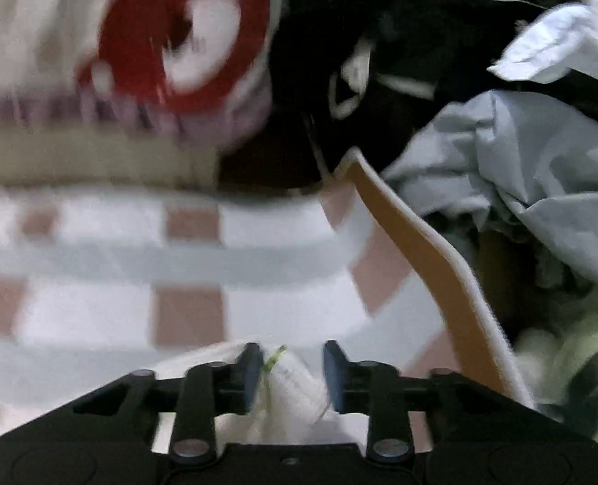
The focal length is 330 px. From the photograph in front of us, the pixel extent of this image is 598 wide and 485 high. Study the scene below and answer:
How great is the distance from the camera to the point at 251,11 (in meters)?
0.291

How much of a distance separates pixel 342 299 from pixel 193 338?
0.469ft

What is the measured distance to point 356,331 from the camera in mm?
283

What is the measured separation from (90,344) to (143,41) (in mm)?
309

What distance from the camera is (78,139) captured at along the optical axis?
0.356 m

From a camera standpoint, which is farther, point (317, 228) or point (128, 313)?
point (317, 228)

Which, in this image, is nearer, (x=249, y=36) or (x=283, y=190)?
(x=249, y=36)

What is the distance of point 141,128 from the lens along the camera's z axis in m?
0.357

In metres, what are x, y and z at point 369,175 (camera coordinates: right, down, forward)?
(0.066, -0.064, 0.313)

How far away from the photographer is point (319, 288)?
334 mm

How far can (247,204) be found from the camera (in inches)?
16.39

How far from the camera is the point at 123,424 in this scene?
2.18 inches

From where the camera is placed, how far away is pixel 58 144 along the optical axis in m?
0.353

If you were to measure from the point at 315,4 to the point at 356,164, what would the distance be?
18.5 cm

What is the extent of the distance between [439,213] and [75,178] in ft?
1.431

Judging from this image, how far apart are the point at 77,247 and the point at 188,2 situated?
0.282m

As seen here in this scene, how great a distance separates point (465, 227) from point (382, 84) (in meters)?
0.155

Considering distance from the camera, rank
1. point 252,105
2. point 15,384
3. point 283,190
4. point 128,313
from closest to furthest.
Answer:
point 15,384
point 128,313
point 252,105
point 283,190

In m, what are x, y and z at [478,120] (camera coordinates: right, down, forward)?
(0.115, -0.081, 0.187)

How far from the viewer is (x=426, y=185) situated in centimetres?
23.7

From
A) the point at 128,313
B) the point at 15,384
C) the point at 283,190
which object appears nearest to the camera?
the point at 15,384

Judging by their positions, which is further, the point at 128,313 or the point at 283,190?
the point at 283,190

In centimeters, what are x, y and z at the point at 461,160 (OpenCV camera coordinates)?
(11.2, -5.8, 21.1)
